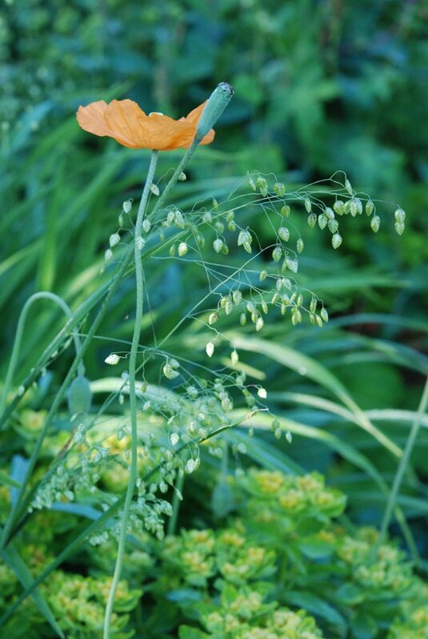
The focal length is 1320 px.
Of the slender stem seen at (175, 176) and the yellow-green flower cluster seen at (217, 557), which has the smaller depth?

the slender stem

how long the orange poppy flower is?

4.8 cm

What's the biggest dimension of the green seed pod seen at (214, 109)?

2.2 cm

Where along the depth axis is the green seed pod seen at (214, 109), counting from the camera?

44.6 cm

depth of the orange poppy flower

45.5 cm

